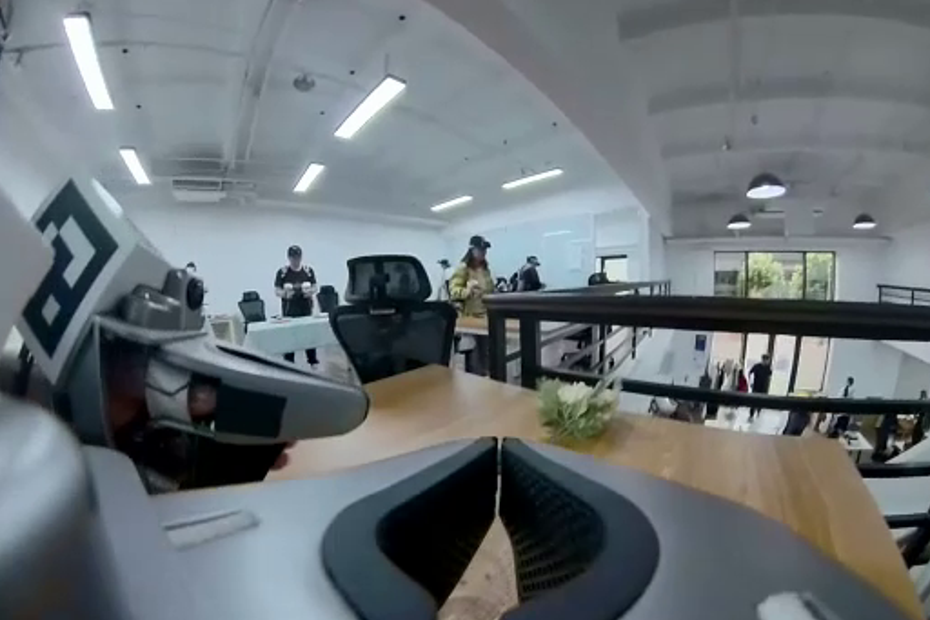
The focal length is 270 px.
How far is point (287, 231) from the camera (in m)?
4.740
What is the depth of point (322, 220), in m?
5.205
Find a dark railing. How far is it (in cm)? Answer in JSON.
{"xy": [649, 308], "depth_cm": 63.8}
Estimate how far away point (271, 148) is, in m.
3.527
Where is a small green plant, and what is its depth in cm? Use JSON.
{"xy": [576, 411], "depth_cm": 53.3}
